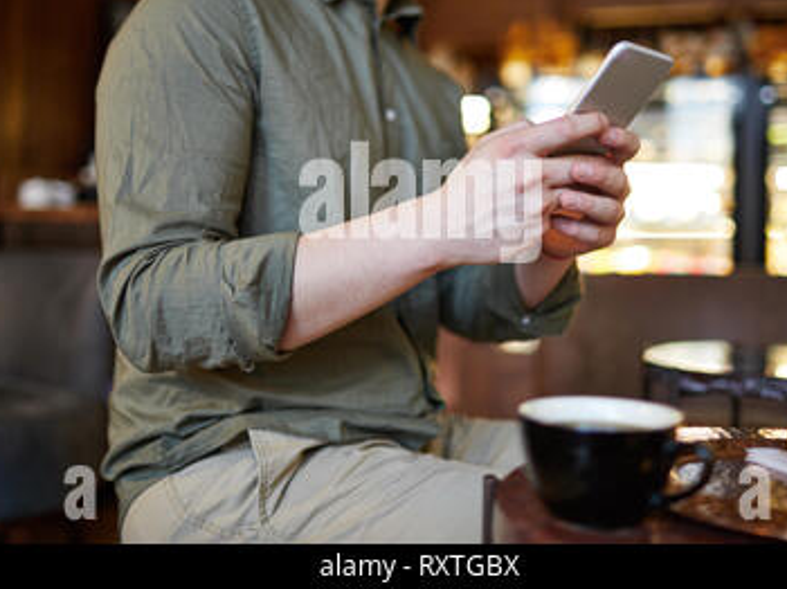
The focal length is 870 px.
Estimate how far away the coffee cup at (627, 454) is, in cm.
49.9
